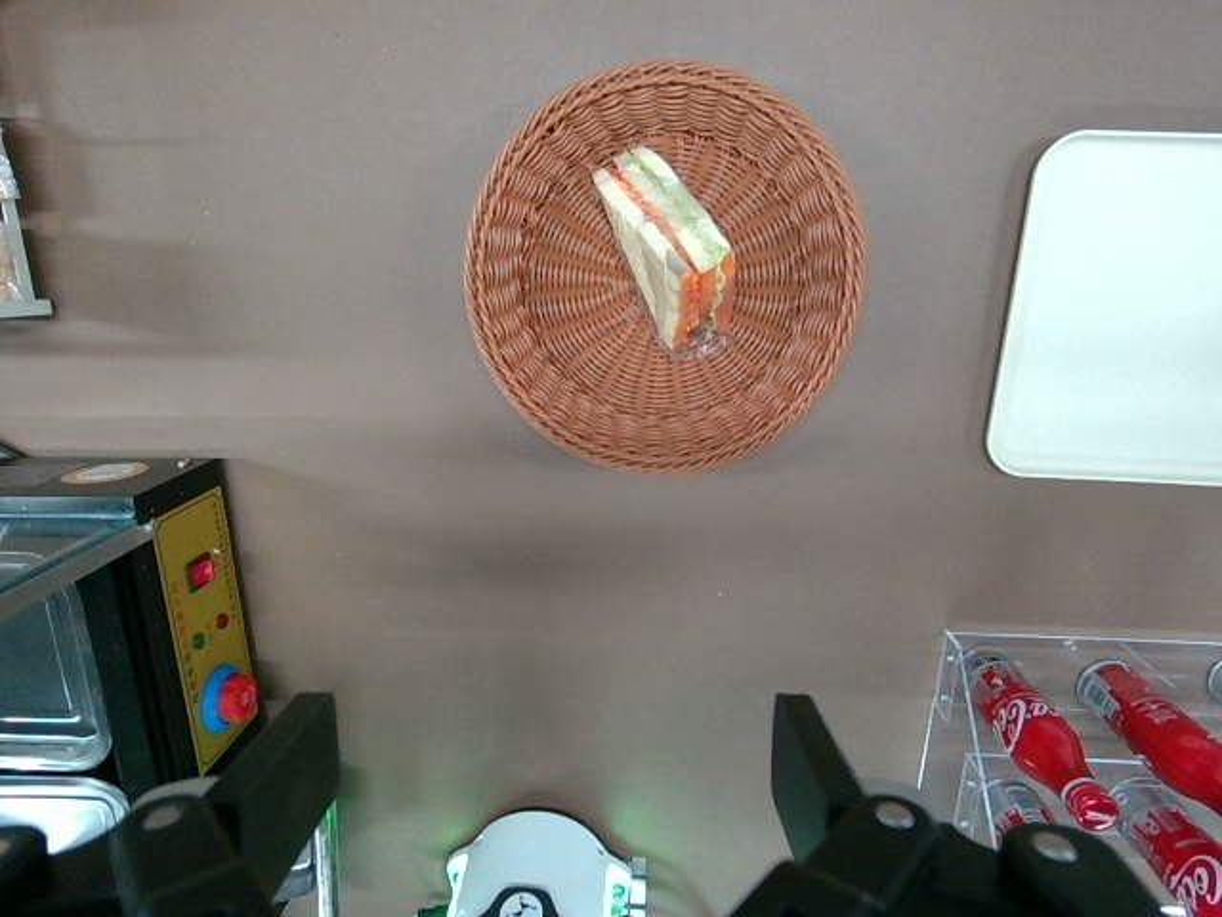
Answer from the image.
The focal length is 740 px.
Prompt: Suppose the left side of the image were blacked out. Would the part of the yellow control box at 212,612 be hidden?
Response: yes

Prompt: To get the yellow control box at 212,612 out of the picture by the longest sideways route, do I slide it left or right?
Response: right

